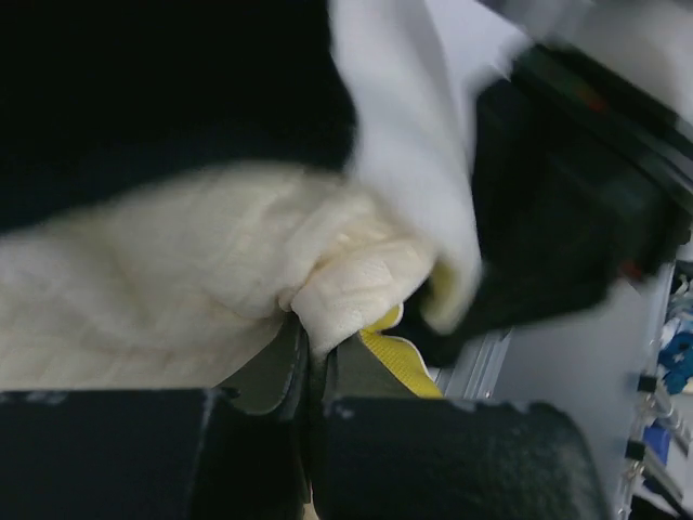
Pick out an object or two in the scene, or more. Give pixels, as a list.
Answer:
- pillowcase (412, 142)

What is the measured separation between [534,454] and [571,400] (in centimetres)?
62.7

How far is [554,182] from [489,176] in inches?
1.15

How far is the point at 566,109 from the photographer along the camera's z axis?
0.120m

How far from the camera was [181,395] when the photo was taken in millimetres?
34

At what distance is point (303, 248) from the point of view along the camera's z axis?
0.405 feet

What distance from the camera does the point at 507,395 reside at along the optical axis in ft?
1.498

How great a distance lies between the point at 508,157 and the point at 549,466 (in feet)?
0.417

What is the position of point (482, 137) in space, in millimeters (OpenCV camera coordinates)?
(48, -43, 146)

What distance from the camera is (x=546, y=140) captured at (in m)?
0.125

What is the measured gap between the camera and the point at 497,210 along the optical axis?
15.3 cm

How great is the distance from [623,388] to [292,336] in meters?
0.768

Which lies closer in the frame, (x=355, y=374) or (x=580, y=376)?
(x=355, y=374)

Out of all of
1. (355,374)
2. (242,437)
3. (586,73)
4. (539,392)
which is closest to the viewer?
(242,437)

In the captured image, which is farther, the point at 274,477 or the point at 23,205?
the point at 23,205

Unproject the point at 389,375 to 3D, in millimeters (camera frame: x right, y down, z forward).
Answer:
(9, 23, 86)

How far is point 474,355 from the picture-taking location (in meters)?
0.425

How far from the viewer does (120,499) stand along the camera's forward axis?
0.094ft
